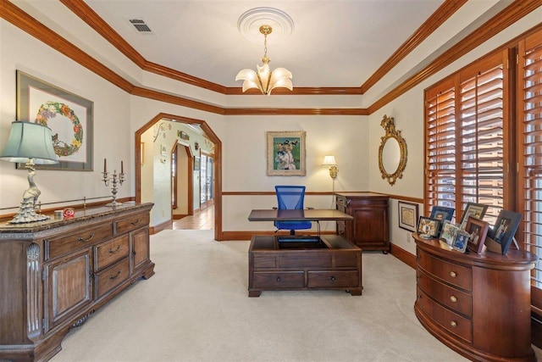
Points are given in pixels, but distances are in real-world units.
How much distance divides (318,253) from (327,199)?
2.49 m

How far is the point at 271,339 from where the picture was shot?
191cm

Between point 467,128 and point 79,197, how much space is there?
4295mm

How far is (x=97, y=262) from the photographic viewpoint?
2217 mm

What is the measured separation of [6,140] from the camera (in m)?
1.98

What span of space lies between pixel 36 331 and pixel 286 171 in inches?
158

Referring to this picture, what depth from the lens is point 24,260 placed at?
5.39 ft

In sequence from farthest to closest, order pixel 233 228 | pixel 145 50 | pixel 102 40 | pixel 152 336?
1. pixel 233 228
2. pixel 145 50
3. pixel 102 40
4. pixel 152 336

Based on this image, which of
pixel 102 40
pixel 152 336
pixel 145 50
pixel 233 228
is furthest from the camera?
pixel 233 228

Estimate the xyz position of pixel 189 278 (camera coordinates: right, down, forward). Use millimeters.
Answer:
(-1059, 1262, 3088)

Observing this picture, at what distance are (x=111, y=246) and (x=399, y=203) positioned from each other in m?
3.91

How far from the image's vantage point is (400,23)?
2.71 m

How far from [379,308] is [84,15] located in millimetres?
4284

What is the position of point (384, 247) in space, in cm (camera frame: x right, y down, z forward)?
(193, 112, 404)

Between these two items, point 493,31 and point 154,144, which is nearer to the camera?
point 493,31

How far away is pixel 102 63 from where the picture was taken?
3035 millimetres

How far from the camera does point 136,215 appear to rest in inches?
112

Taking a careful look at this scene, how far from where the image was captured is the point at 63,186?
2543mm

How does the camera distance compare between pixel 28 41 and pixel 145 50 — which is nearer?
pixel 28 41

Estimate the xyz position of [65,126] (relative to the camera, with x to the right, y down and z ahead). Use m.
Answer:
(-2.21, -0.58, 2.57)

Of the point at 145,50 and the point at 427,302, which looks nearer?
the point at 427,302

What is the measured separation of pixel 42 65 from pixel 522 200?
14.5ft

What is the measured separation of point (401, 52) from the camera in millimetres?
3260
